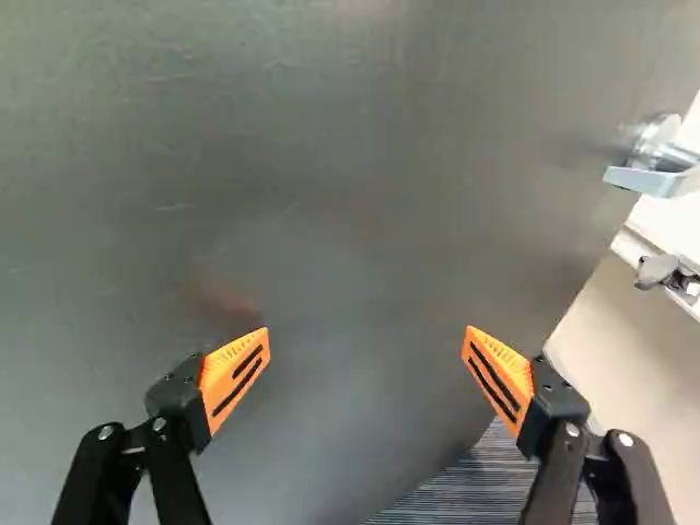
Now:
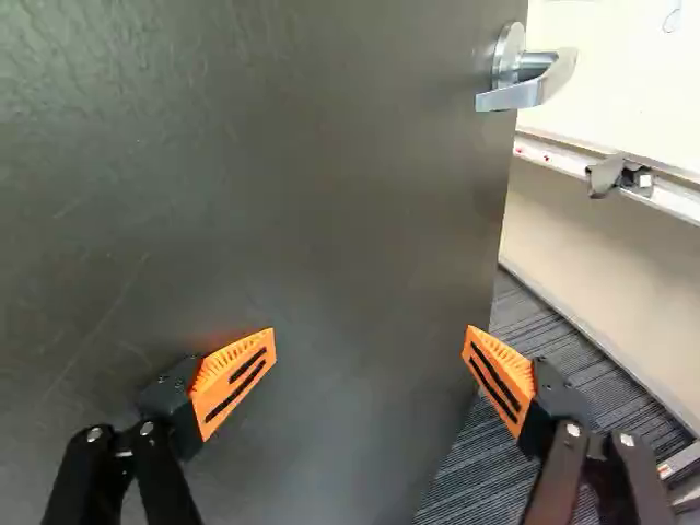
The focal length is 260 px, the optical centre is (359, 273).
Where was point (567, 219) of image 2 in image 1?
[606, 302]
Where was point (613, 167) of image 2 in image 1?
[666, 265]
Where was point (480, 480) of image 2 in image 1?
[425, 507]
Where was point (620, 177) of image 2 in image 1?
[670, 277]
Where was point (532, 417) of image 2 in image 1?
on the gripper
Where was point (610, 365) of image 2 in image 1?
hidden
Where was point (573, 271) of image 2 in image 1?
[593, 354]
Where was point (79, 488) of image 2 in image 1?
on the gripper
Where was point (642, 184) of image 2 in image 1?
[689, 291]
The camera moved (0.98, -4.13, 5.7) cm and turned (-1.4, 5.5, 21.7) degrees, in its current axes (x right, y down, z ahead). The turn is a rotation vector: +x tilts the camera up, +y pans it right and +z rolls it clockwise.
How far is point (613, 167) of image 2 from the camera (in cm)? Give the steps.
In image 1: (666, 265)
Lens distortion: too large to triangulate
Depth by eye ~ 61.3 cm
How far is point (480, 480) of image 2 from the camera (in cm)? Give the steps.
In image 1: (425, 507)
Lens distortion: small
With the camera's turn undone = (425, 507) rotated by (1.4, -5.5, -21.7) degrees = (474, 454)
Disparity in y = 454 - 480 = -26 px
Pixels from centre = 454 - 273 = 181 px
Depth = (focal length * move down - pixels from centre * move ahead) / disparity = (260 * (-4.13) - 181 * 5.7) / (-26) = (-1073.8 - 1031.7) / (-26) = -2105.5 / (-26) = 81.0 cm
